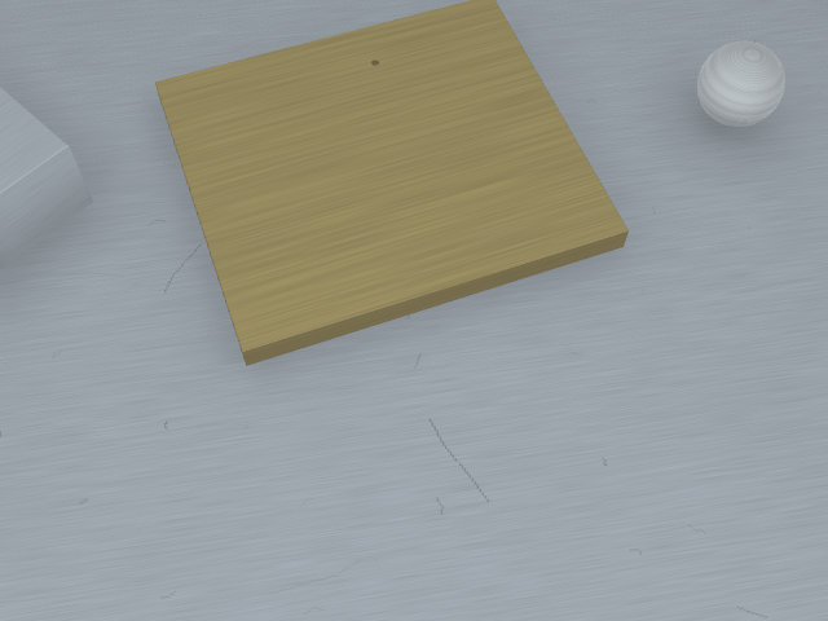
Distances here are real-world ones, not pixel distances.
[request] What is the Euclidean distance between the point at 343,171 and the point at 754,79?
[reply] ~207 mm
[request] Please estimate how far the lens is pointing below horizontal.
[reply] ~60°
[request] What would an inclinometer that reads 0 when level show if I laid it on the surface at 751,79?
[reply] ~37°
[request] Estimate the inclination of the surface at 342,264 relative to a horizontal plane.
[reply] ~0°
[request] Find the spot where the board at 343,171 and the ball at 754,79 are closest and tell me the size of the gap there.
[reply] ~69 mm
